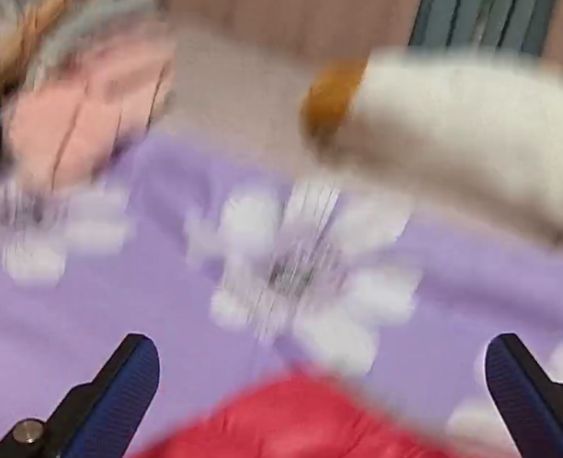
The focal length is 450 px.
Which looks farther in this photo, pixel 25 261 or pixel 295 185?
pixel 295 185

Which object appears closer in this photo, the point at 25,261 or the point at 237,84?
the point at 25,261

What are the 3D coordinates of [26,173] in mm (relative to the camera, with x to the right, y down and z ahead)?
(-298, -62, 452)

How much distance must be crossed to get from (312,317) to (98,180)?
310 mm

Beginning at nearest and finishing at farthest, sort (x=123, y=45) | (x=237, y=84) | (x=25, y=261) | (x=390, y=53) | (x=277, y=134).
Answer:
(x=25, y=261), (x=123, y=45), (x=277, y=134), (x=237, y=84), (x=390, y=53)

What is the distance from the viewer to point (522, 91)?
0.448 m

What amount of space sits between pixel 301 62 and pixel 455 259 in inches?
37.72

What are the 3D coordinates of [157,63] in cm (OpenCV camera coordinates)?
(-17.5, -22.5, 56.9)

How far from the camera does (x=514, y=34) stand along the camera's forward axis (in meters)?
0.956

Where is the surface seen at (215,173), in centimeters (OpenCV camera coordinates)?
(-7.5, -6.2, 49.5)

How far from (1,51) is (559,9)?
1199mm

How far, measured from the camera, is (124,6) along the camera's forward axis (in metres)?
0.551

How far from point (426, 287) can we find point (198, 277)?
21.6cm

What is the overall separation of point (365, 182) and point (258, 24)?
0.927 metres

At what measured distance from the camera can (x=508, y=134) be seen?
1.434 ft

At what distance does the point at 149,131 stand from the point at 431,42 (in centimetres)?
84.0

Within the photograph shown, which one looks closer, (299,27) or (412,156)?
(412,156)

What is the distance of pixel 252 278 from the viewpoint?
0.399m

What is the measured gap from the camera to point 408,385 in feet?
1.029

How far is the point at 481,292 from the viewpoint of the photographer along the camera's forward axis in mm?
393

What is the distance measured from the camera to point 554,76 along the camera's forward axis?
0.461m

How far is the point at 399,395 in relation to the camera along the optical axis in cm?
30.3

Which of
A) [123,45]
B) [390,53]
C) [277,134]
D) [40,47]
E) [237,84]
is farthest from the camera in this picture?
[390,53]
